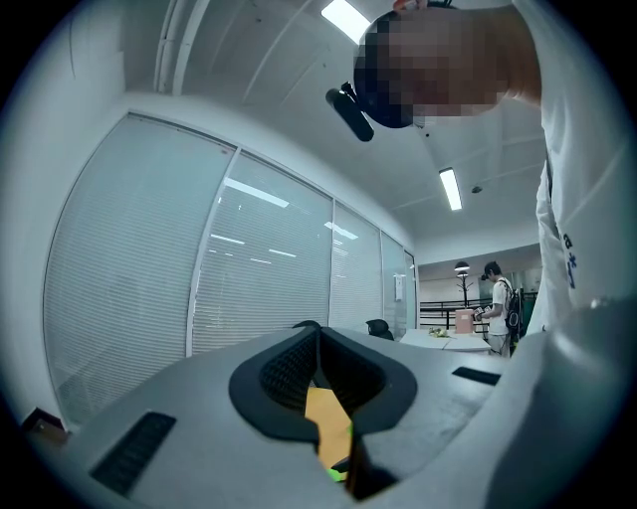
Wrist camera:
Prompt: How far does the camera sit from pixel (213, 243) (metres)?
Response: 0.85

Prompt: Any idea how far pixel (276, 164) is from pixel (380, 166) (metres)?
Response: 2.04

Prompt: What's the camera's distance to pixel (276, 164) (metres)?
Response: 1.21

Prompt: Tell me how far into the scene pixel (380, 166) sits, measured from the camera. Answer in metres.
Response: 2.36

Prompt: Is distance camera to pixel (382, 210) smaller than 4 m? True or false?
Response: True

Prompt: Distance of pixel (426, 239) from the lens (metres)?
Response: 3.50

